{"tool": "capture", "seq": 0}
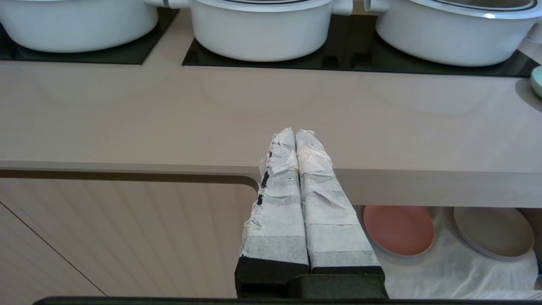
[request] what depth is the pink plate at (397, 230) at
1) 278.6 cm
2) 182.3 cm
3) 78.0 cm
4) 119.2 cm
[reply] 3
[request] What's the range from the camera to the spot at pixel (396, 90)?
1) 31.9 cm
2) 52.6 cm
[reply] 2
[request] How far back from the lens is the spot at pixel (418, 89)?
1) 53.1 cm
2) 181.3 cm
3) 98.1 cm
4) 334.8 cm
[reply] 1
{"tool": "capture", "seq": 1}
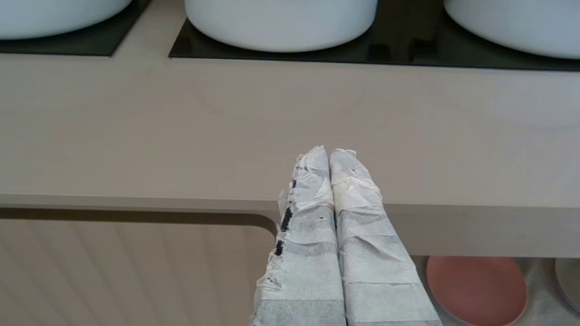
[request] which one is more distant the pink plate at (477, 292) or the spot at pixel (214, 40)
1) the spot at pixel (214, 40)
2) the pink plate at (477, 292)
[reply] 2
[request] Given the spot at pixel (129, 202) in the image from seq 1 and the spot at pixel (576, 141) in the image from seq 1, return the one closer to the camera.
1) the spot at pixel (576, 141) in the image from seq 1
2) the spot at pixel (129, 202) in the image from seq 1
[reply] 2
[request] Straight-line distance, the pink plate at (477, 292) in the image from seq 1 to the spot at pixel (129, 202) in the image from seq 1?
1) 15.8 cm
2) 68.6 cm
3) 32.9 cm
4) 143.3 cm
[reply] 2
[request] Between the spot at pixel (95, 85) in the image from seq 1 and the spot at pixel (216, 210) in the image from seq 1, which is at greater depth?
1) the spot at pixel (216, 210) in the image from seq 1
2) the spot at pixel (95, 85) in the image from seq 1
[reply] 2
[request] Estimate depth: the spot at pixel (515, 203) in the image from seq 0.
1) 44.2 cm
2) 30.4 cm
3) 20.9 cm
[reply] 1
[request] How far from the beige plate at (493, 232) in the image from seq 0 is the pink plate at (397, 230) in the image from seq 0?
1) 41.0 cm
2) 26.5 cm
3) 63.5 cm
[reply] 2
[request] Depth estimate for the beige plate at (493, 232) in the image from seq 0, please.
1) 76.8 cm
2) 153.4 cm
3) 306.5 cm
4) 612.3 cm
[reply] 1
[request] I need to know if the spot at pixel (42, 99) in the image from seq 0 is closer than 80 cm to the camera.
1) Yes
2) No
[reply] 1
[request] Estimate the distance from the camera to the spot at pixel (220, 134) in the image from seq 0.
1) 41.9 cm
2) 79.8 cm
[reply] 1
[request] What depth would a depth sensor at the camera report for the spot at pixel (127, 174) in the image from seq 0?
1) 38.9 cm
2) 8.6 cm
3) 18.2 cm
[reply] 1
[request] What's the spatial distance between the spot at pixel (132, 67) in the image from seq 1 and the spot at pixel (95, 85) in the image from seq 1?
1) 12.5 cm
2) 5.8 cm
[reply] 2
